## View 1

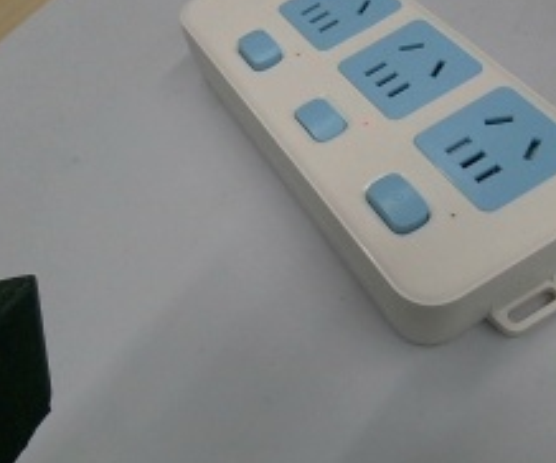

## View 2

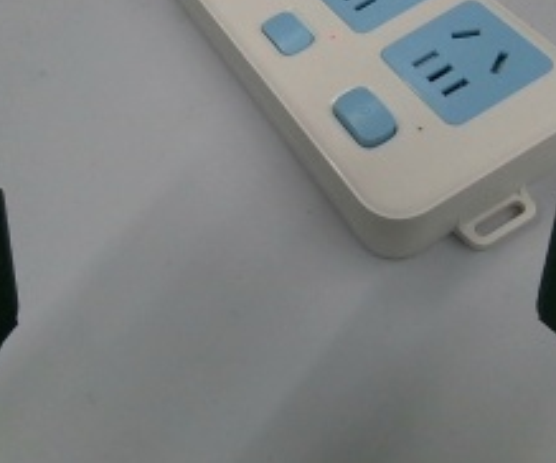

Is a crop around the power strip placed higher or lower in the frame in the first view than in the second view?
lower
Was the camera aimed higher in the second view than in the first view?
no
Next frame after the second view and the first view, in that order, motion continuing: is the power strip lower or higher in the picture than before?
lower
